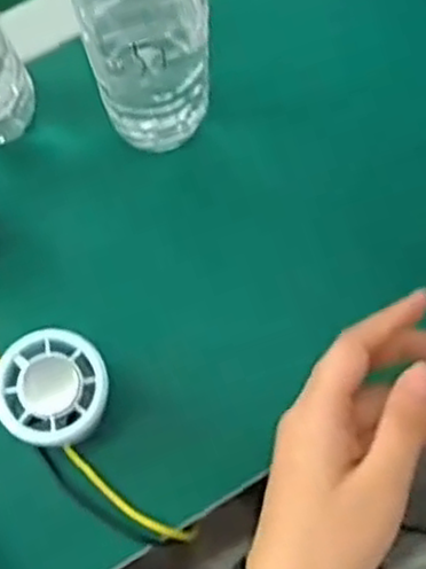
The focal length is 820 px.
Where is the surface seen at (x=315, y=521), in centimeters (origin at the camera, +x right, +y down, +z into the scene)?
(4.3, 9.8, 34.9)

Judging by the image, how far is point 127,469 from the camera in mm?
533

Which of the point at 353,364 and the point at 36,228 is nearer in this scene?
the point at 353,364

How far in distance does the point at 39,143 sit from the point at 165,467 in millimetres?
225

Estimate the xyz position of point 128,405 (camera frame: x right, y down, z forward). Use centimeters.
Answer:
(-5.5, 7.8, 54.1)

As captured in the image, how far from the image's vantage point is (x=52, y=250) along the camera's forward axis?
525 millimetres

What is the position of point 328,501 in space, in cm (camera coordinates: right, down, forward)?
(4.8, 9.0, 34.9)

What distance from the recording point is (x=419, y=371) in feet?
1.182

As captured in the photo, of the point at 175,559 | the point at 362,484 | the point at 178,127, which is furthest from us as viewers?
the point at 175,559

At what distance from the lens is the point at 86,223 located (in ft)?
1.752

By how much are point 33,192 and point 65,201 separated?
0.022 meters

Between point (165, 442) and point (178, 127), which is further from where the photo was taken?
point (165, 442)

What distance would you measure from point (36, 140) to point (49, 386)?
17.1 cm

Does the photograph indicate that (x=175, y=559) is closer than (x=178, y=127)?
No

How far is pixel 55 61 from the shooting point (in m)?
0.507

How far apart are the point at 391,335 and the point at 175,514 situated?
0.775ft

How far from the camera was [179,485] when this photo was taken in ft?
1.800

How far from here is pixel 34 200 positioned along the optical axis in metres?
0.516

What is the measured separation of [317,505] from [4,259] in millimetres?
260

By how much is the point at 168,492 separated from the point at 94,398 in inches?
5.73

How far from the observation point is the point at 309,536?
13.75 inches

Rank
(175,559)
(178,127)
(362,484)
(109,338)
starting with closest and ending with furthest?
(362,484)
(178,127)
(109,338)
(175,559)

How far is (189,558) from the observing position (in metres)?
0.613
